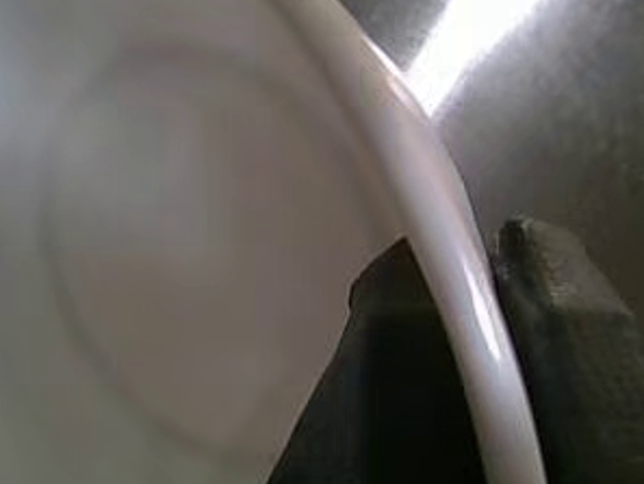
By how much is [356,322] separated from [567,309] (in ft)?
0.053

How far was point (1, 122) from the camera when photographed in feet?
0.424

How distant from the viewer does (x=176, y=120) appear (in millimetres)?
117

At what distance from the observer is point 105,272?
13.2 cm

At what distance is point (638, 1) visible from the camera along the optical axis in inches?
13.89

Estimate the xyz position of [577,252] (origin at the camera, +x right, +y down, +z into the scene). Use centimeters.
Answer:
(2.3, 0.1, 7.6)

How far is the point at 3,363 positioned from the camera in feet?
0.463

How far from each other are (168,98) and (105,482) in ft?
0.196

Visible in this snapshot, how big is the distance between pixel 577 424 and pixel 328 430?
0.017 meters

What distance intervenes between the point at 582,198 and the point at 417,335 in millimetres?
328

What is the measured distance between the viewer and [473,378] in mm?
61

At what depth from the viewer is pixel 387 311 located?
67 millimetres

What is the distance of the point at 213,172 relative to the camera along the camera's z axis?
4.62 inches

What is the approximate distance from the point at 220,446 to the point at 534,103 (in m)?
0.279

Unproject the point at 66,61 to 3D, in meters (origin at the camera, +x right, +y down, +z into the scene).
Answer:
(-0.034, -0.025, 0.120)

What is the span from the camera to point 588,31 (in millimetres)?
358

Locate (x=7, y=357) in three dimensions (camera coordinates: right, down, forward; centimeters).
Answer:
(-4.9, 1.8, 14.1)
